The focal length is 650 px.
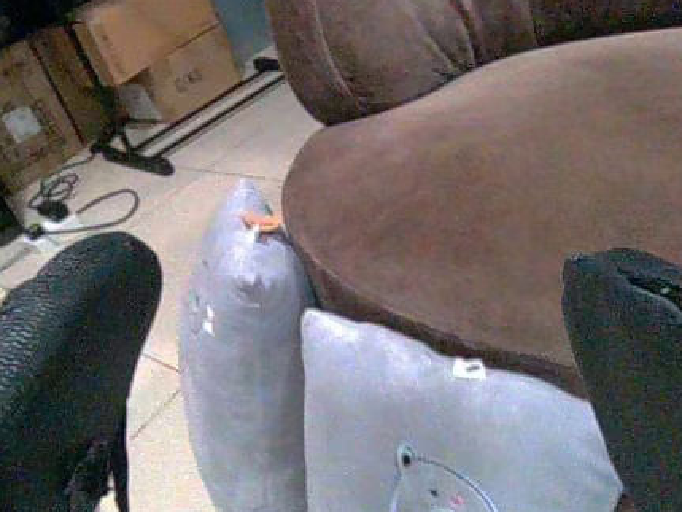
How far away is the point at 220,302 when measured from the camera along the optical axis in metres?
0.636

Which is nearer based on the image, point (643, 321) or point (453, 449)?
point (643, 321)

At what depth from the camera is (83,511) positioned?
0.240ft

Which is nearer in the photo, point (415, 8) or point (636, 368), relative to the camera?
point (636, 368)

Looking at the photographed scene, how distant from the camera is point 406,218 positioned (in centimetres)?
56.3

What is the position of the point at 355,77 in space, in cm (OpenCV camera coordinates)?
(1.7, -21.2, 76.4)

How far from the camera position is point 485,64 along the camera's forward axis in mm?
848

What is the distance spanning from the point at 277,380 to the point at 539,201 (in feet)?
1.003

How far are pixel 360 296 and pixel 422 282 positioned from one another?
6.9 cm

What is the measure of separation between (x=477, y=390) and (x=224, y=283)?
0.282 m

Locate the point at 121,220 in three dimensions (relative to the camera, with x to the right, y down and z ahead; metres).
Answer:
(-0.566, -0.092, 1.647)

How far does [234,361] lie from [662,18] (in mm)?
630

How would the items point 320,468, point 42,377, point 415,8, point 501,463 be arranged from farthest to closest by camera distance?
1. point 415,8
2. point 320,468
3. point 501,463
4. point 42,377

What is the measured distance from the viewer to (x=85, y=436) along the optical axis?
0.073 m

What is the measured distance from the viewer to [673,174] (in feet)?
1.625

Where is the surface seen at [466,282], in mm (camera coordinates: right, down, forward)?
(96, 20, 505)

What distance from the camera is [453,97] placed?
29.07 inches

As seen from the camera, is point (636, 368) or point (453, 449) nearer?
point (636, 368)

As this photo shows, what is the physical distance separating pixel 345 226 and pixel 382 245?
56 mm

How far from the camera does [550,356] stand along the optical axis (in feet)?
1.507

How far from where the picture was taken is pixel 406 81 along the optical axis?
792 mm

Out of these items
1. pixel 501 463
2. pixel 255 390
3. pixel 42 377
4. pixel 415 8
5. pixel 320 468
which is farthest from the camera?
pixel 415 8

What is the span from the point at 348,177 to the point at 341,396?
235 millimetres
